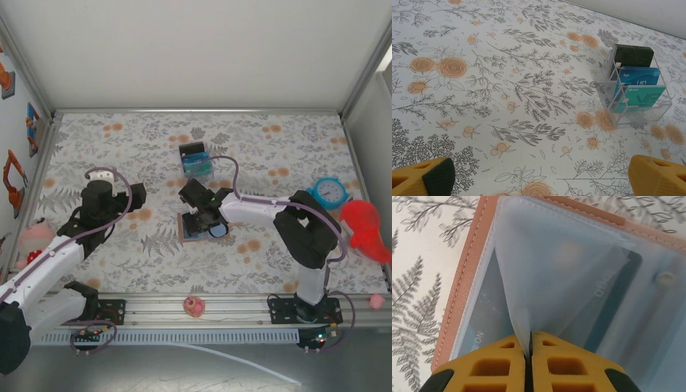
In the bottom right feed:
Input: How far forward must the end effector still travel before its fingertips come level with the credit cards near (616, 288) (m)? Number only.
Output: 0.009
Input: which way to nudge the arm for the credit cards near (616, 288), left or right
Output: right
